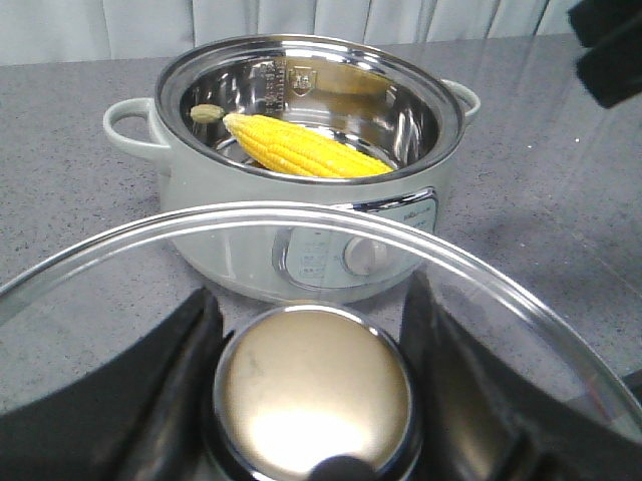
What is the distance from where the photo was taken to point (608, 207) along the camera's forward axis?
0.542 metres

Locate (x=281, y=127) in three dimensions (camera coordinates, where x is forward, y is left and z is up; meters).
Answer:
(0.426, 0.035, 0.079)

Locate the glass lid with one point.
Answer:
[482, 291]

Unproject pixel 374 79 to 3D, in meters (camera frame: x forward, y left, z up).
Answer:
(0.458, -0.049, 0.129)

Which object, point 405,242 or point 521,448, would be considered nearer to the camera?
point 521,448

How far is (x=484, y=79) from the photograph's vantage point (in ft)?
2.572

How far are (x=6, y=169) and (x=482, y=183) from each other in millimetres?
493

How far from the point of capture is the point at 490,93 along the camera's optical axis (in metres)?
0.746

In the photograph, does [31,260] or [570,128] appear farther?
[570,128]

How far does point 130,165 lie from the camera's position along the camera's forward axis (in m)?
0.512

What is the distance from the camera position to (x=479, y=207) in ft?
1.698

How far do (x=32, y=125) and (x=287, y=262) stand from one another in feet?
1.355

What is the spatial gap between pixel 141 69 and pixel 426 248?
2.009 ft

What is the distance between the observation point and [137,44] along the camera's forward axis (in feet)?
2.280

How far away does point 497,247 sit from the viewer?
1.545 feet

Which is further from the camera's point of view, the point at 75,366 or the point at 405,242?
the point at 75,366

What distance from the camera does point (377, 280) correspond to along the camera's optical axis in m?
0.282

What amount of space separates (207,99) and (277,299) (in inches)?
7.55
